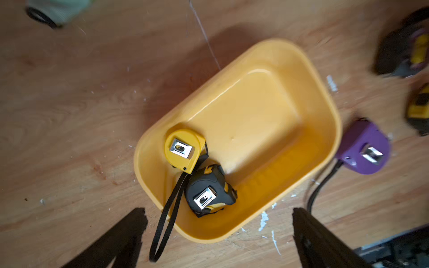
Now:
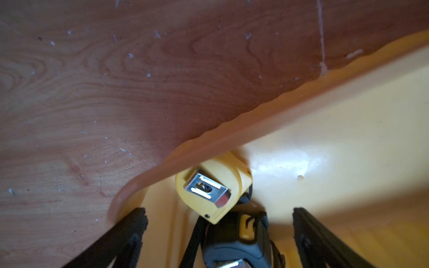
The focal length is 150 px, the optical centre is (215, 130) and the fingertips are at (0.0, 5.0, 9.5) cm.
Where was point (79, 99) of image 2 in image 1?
[104, 119]
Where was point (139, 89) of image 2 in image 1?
[140, 108]
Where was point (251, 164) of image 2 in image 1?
[205, 136]
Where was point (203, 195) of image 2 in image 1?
[180, 154]
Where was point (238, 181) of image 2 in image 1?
[197, 141]
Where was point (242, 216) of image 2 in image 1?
[206, 167]
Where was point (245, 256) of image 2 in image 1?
[209, 184]
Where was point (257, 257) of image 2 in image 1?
[214, 181]
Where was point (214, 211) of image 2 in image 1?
[188, 164]
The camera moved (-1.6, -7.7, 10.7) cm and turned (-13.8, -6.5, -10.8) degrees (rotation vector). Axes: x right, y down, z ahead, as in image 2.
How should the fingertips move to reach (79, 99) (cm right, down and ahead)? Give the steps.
Same point in image 1: (104, 119)
Lens distortion: small
Without the rotation = (104, 119) rotated by (13.8, 6.5, 10.8) degrees = (130, 64)
Disparity in x = 130 - 79 = 51 px
Pixels from centre = 130 - 215 = -85 px
Depth = (focal length * move right - pixels from centre * move ahead) / disparity = (150 * (-1.6) - (-85) * 10.7) / 51 = (-240 - (-909.5)) / 51 = 669.5 / 51 = 13.1 cm
Right of the camera ≈ -11.9 cm
Down from the camera ≈ -2.5 cm
Offset = (right, down, depth) - fingertips = (-11.9, -2.5, 13.1) - (0.0, 5.0, 9.5) = (-11.9, -7.5, 3.6) cm
Between the fingers? no
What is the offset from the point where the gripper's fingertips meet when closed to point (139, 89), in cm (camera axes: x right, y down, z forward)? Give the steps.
Same point in image 1: (140, 108)
Lens distortion: small
Without the rotation = (140, 108) rotated by (13.8, 6.5, 10.8) degrees = (164, 58)
Disparity in y = 58 - 89 = -31 px
Pixels from centre = 58 - 130 = -72 px
Depth = (focal length * move down - pixels from centre * move ahead) / disparity = (150 * (-7.7) - (-72) * 10.7) / (-31) = (-1155 - (-770.4)) / (-31) = -384.6 / (-31) = 12.4 cm
Right of the camera ≈ -6.3 cm
Down from the camera ≈ -3.1 cm
Offset = (right, down, depth) - fingertips = (-6.3, -3.1, 12.4) - (0.0, 5.0, 9.5) = (-6.3, -8.1, 2.9) cm
Between the fingers? no
